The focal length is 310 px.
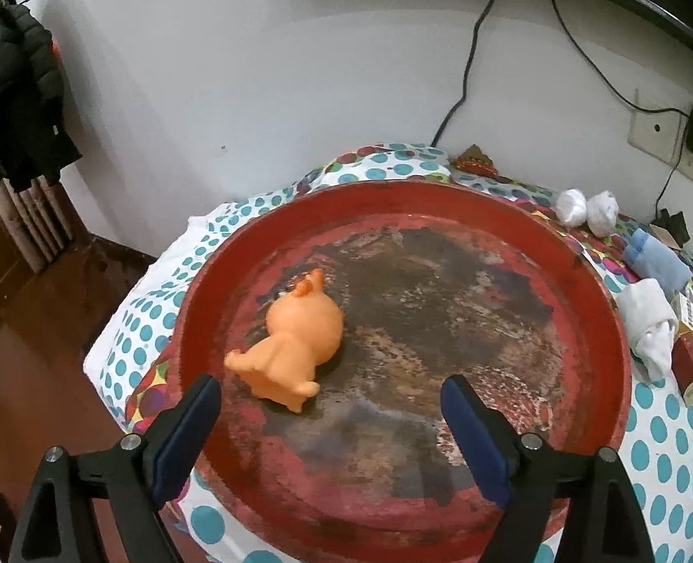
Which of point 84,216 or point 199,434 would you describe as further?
point 84,216

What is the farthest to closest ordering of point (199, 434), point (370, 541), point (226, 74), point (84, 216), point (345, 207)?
1. point (84, 216)
2. point (226, 74)
3. point (345, 207)
4. point (370, 541)
5. point (199, 434)

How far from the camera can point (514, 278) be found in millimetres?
245

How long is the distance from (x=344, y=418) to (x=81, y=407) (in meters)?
1.293

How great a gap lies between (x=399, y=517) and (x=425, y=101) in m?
0.465

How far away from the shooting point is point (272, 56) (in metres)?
0.405

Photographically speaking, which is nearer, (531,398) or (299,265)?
(531,398)

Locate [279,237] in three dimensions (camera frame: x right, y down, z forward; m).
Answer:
(-0.064, -0.042, 0.288)

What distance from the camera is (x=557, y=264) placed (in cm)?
23.0

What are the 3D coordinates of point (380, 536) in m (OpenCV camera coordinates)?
(0.020, 0.130, 0.117)

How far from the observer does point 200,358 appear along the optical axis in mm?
190

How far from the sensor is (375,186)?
0.306m

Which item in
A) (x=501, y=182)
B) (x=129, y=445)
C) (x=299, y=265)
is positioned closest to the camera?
(x=129, y=445)

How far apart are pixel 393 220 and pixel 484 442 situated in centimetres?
26.6

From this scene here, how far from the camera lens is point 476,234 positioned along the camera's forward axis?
0.292 metres

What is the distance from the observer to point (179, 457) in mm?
66

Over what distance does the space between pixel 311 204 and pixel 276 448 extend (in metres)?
0.223

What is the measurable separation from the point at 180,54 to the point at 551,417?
79.7 centimetres

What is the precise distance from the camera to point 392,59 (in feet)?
1.142

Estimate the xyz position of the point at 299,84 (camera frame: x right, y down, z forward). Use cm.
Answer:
(-7.3, -32.8, 42.9)

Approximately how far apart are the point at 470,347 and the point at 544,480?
0.154 metres

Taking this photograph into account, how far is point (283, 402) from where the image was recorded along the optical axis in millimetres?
169

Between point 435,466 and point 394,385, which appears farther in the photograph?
point 394,385
